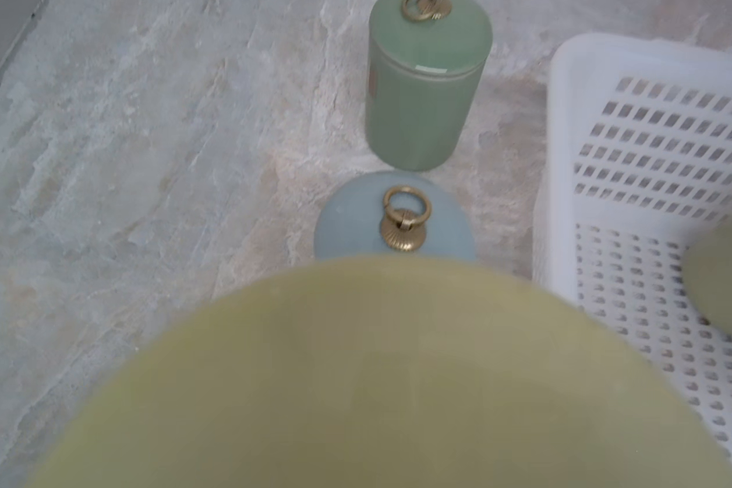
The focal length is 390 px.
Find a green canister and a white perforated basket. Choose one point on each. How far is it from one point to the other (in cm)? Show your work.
Green canister: at (428, 25), depth ≈ 23.6 cm
White perforated basket: at (677, 125), depth ≈ 23.4 cm
Gap across the image ≈ 15.9 cm
Depth gap = 23.6 − 23.4 = 0.2 cm
Straight-line distance = √(gap across the image² + depth gap²) = √(15.9² + 0.2²) = 15.9 cm
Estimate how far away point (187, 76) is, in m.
0.322
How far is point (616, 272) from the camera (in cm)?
28.8
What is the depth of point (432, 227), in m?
0.185
